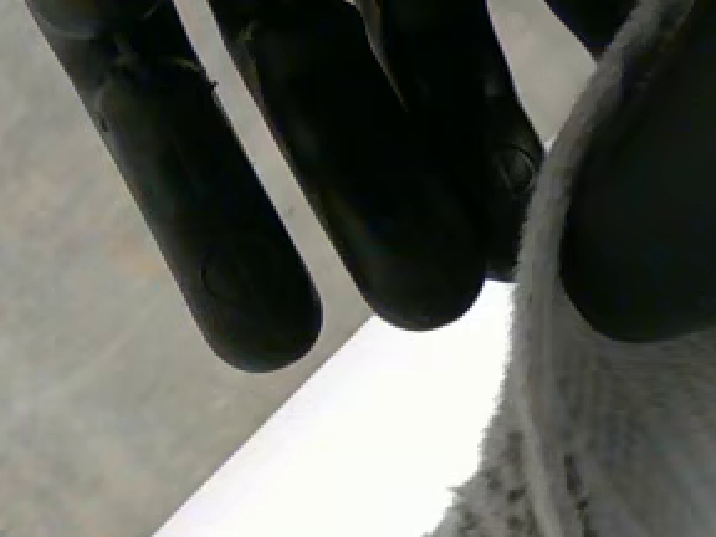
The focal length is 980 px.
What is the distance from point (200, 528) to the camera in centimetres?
69.4

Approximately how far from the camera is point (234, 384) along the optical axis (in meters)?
0.752

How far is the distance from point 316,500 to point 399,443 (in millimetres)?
65

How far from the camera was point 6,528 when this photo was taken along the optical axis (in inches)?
28.76

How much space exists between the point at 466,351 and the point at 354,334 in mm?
181

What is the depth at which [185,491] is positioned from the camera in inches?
29.72

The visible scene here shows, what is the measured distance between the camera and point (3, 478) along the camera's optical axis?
72.6 cm

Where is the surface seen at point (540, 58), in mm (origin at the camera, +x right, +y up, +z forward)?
(145, 166, 770)

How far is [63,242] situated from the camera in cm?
71.1

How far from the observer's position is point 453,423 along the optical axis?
1.771ft

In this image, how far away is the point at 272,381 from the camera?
2.484 ft

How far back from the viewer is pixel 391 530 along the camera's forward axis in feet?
1.644

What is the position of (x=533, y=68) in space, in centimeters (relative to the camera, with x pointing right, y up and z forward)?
(13.9, 15.8, 76.9)

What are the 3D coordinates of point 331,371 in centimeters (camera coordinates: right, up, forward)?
(-1.8, -7.7, 73.8)
